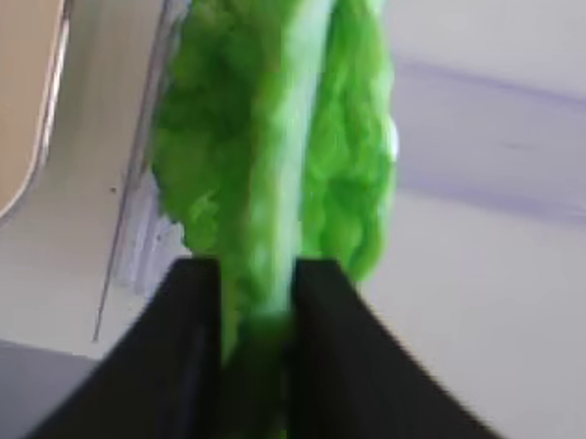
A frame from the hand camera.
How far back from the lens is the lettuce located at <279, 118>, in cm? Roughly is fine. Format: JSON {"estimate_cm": 12}
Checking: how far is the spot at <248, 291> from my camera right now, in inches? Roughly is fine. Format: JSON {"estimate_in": 4}
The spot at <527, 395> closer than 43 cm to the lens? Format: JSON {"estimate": true}
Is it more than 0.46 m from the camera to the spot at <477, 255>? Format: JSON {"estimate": false}
